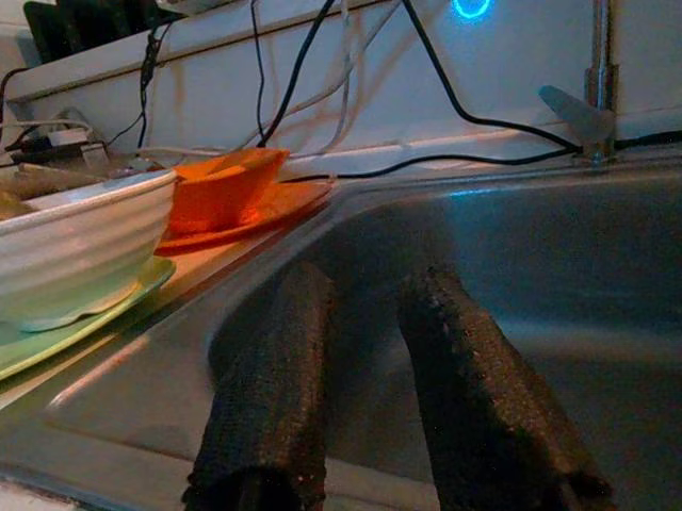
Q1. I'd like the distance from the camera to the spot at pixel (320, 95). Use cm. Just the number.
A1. 55.8

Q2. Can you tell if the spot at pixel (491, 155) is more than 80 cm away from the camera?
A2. no

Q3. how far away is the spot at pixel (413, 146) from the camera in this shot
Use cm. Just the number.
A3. 54.5

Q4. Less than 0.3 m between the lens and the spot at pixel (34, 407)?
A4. yes

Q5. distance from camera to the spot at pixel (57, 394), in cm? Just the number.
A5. 19.4

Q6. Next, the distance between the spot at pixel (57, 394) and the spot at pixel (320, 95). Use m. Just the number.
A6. 0.464

